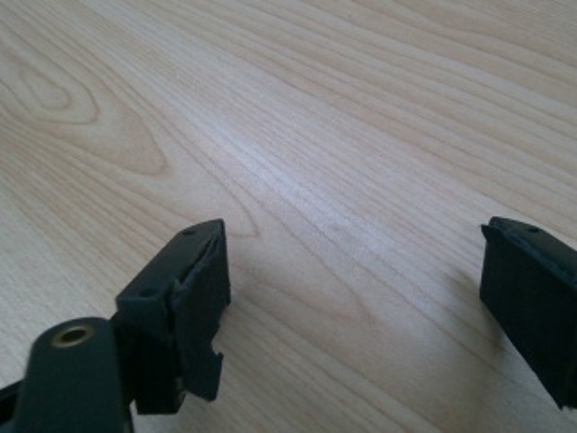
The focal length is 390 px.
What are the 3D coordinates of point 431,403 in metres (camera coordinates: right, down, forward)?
(0.035, 0.046, 0.092)

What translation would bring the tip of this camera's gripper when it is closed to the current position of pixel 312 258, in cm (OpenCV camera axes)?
(-1.2, 0.4, 0.2)

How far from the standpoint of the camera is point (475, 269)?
107 mm

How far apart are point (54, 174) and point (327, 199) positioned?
90 millimetres

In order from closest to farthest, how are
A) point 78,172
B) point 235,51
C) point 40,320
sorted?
point 40,320 → point 78,172 → point 235,51

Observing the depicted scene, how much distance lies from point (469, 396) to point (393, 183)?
64 millimetres

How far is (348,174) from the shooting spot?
12.6 cm

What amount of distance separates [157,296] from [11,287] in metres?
0.08

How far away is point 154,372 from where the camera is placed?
0.220ft

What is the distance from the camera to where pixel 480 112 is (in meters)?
0.14

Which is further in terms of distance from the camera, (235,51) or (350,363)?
(235,51)

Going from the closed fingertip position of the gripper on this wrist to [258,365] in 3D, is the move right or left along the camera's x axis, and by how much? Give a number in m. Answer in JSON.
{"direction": "left", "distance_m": 0.026}

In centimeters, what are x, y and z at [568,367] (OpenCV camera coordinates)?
(4.7, 2.5, 6.2)

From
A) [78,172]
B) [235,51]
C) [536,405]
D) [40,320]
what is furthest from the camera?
[235,51]

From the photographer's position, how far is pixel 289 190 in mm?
125

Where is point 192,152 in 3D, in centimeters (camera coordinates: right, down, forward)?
(-3.2, -2.2, 13.5)

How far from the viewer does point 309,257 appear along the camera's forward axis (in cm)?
11.3

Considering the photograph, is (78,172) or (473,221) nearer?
(473,221)

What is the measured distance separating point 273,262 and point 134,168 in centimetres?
5.8

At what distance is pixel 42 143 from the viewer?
0.467 ft

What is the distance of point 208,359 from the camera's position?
0.259 feet

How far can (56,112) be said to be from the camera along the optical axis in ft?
0.49

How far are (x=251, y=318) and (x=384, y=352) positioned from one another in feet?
0.12

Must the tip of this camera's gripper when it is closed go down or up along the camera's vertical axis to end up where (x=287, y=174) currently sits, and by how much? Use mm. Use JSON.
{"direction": "up", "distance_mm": 22}

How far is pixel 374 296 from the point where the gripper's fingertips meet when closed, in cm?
1.5

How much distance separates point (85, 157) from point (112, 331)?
9.2cm
